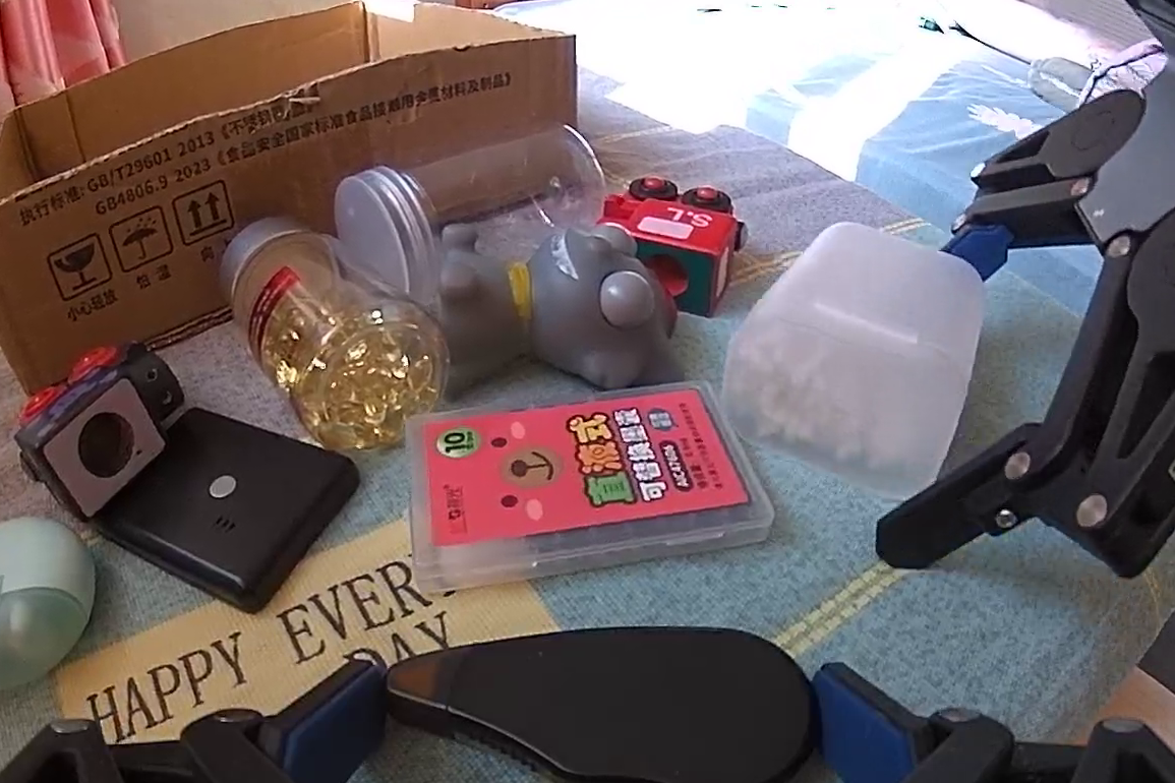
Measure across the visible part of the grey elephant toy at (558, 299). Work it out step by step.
Real span ≈ 4.2 cm
Edge pixels: (558, 231), (560, 369)
Span in the image = sqrt((560 - 558)^2 + (369 - 231)^2) = 138 px
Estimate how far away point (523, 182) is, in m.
0.280
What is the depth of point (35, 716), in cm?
14.5
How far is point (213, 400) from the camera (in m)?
0.225
